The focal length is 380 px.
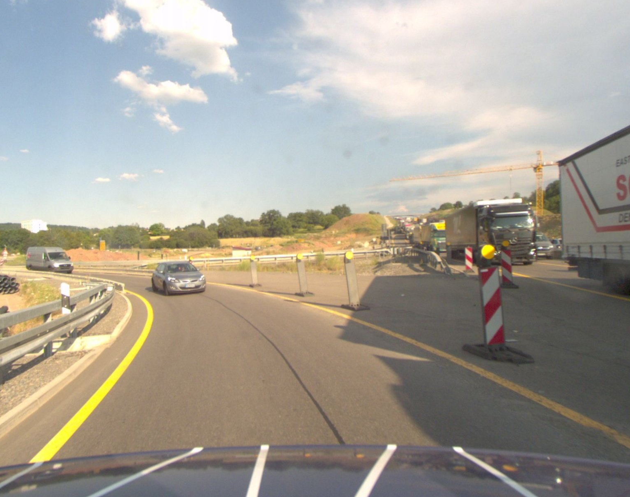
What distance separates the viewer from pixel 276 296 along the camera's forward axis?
47.6ft

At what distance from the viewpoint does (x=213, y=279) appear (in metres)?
23.6

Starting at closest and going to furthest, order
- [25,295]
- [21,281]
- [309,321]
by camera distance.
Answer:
1. [309,321]
2. [25,295]
3. [21,281]

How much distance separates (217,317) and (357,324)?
4011mm

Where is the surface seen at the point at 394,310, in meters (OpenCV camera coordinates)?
(2.00, 1.67, 10.47)

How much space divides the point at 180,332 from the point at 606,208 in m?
11.1

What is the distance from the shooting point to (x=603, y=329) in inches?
294

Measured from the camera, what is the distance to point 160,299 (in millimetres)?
14925

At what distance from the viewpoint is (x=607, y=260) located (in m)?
10.9

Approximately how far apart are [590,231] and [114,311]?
14622mm

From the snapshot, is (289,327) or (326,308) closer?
(289,327)

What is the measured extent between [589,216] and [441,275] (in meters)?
8.37

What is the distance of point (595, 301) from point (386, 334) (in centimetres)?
650

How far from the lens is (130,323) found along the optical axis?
32.0 feet

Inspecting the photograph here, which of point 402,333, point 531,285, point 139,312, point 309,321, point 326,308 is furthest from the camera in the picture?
point 531,285

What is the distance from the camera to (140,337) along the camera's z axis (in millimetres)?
7813

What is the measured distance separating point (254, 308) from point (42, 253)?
105 feet

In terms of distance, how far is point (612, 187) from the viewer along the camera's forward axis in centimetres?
1051

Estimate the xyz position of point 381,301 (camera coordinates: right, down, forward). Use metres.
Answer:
(1.90, 1.65, 11.99)

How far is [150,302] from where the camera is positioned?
14419 mm

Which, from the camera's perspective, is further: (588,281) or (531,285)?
(531,285)

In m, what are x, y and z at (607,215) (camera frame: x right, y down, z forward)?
(7.31, -0.82, 10.82)

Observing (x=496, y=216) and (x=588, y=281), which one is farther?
(x=496, y=216)
